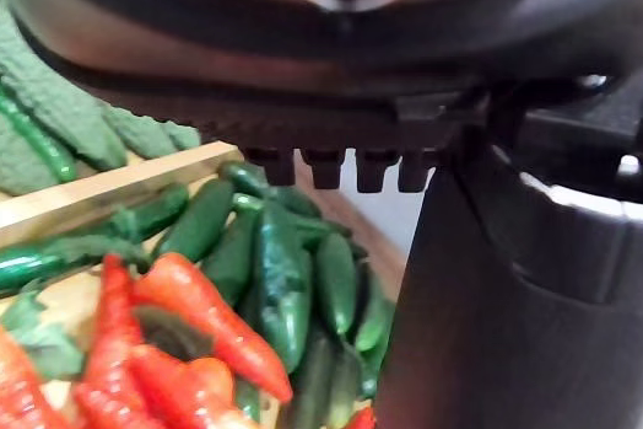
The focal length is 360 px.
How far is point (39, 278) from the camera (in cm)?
22.2
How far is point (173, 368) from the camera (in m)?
0.21
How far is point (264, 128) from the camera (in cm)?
6.5
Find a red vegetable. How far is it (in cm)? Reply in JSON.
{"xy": [177, 287], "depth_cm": 24.2}
